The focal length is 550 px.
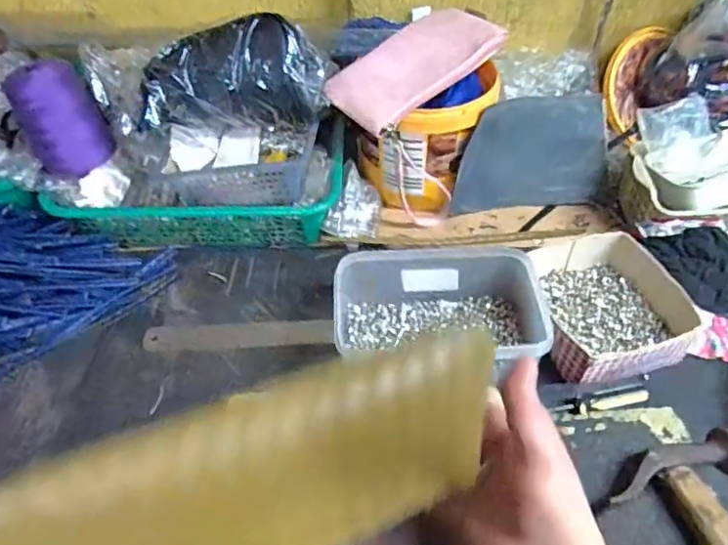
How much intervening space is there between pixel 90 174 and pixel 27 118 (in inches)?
3.23

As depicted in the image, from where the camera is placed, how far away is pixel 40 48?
77.1 centimetres

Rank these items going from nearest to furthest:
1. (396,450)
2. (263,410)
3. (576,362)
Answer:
(263,410) → (396,450) → (576,362)

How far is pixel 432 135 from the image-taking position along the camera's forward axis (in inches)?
25.61

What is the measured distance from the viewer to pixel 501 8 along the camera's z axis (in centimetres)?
72.9

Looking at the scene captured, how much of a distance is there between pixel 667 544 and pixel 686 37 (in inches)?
24.68

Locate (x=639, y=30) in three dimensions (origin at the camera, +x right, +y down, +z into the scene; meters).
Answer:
(0.386, -0.339, 0.776)

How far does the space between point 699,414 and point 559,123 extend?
0.397 m

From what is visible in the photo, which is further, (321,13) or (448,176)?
(321,13)

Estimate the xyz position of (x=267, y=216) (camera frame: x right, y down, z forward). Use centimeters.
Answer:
(-11.3, -6.6, 64.8)

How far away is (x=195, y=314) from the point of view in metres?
0.606

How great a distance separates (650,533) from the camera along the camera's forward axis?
1.364ft

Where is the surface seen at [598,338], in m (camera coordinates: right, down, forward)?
(0.237, 0.067, 0.552)

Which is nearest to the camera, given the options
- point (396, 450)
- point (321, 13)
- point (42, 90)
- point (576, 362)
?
point (396, 450)

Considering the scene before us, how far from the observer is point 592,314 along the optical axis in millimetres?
571

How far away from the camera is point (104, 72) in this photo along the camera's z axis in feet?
2.061

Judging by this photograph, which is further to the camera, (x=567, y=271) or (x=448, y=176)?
(x=448, y=176)

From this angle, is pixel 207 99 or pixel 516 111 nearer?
pixel 207 99

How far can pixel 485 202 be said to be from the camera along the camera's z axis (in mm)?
719

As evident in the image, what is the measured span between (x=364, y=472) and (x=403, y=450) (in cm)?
2.0

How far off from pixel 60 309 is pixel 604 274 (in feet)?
1.924

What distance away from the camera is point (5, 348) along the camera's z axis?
0.559 meters

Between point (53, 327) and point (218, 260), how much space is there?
0.604 feet
